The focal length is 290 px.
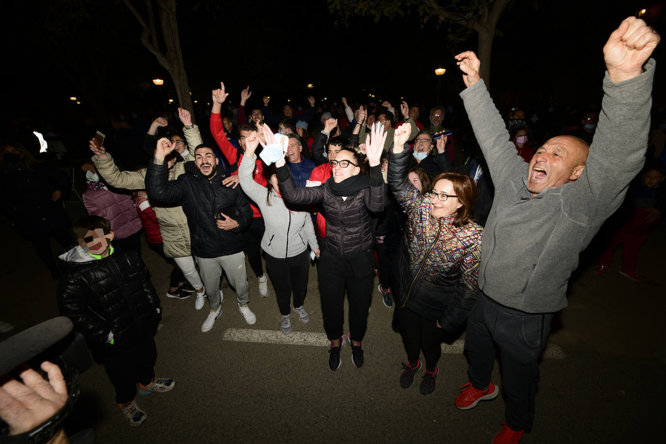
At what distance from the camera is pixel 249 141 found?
2.71 m

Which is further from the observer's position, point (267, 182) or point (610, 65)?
point (267, 182)

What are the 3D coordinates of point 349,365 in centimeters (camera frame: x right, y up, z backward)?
(19, -167, -338)

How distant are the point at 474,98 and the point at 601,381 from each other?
3281 mm

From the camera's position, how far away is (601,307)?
4164 mm

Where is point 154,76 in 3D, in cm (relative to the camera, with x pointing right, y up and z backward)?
(-1436, 1171, -2348)

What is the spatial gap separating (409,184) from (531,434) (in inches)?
98.3

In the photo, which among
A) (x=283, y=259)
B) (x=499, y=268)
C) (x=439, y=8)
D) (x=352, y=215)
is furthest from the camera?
(x=439, y=8)

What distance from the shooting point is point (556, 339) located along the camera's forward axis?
3.63m

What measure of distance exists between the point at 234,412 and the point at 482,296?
2550 mm

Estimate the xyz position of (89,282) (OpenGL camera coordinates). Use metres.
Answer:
(-1.89, -0.47, -2.26)

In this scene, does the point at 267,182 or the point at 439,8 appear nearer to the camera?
the point at 267,182

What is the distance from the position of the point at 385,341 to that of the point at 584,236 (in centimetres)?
258

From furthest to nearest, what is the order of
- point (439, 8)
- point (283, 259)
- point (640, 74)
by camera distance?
point (439, 8) > point (283, 259) > point (640, 74)

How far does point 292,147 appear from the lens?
12.8 feet

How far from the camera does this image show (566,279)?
192 cm

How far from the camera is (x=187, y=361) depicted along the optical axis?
345cm

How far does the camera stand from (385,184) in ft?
8.18

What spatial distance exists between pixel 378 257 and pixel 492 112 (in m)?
2.64

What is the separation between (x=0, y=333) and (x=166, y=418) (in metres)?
3.25

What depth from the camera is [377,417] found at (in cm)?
279

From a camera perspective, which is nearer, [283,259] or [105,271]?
[105,271]

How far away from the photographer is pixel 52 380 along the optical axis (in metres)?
1.06
